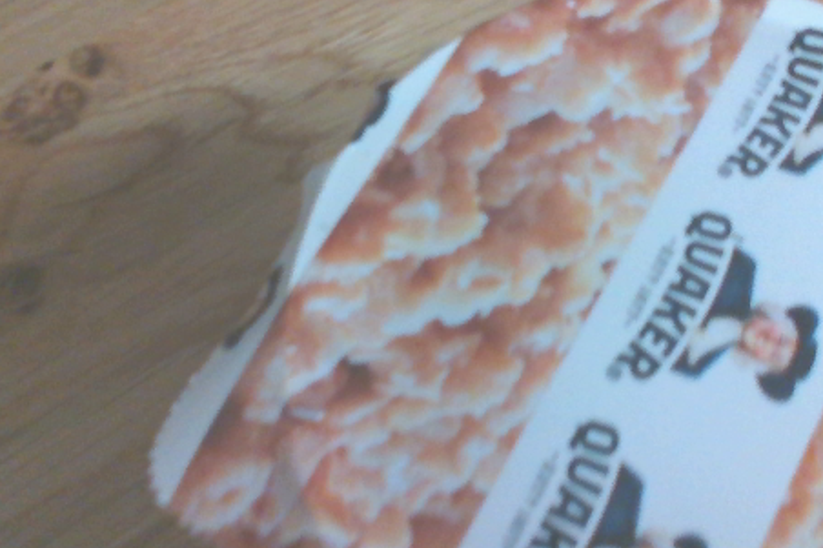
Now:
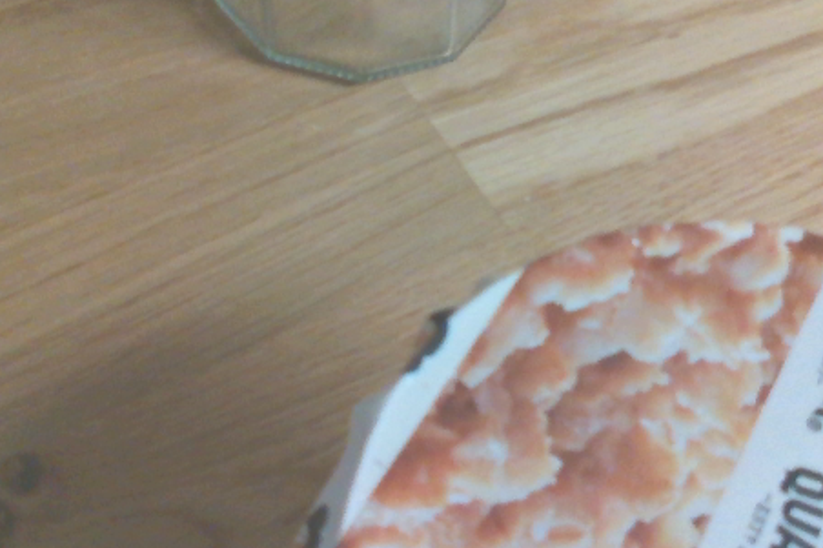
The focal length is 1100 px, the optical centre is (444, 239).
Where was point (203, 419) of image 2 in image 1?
[235, 15]
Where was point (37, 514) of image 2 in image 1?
[103, 91]
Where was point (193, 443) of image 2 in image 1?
[228, 34]
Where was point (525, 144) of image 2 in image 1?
out of view
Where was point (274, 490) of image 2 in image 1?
[297, 70]
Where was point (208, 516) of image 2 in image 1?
[243, 91]
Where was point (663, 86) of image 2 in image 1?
out of view
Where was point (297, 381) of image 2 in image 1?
out of view
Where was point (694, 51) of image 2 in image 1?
out of view
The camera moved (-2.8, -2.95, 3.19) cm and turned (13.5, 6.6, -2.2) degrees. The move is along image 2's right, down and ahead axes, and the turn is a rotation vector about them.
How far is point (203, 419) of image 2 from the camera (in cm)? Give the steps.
Same point in image 1: (235, 15)
Lens distortion: small
With the camera's turn undone = (235, 15) rotated by (-13.5, -6.6, 2.2) degrees = (109, 265)
Shift in y = 265 - 419 = -154 px
Pixels from centre = 265 - 239 = 26 px
Depth = (focal length * move down - pixels from centre * move ahead) / shift = (1100 * (-2.95) - 26 * 3.19) / (-154) = (-3245 - 82.94) / (-154) = -3327.94 / (-154) = 21.6 cm
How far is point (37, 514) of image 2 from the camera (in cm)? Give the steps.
Same point in image 1: (103, 91)
Lens distortion: small
With the camera's turn undone = (103, 91) rotated by (-13.5, -6.6, 2.2) degrees = (-39, 335)
Shift in y = 335 - 514 = -179 px
Pixels from centre = 335 - 239 = 96 px
Depth = (focal length * move down - pixels from centre * move ahead) / shift = (1100 * (-2.95) - 96 * 3.19) / (-179) = (-3245 - 306.24) / (-179) = -3551.24 / (-179) = 19.8 cm
